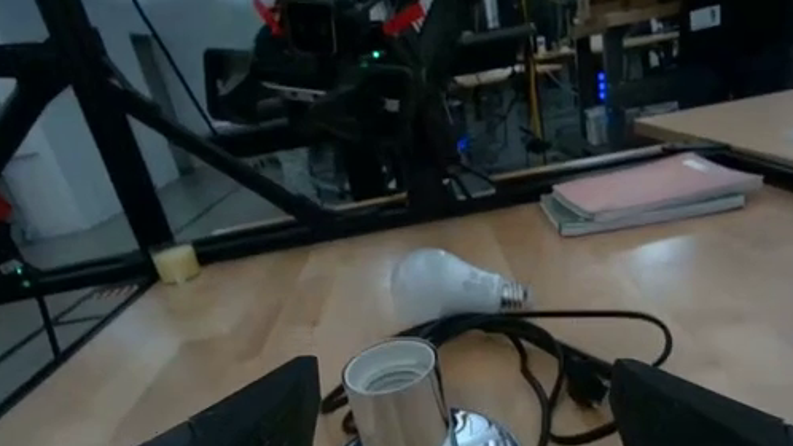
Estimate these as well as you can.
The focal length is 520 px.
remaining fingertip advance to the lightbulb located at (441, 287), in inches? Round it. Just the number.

10

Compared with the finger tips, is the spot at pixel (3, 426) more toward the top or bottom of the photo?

bottom

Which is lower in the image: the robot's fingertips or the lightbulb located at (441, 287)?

the robot's fingertips

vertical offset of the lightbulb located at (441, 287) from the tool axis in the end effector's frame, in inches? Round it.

3 down

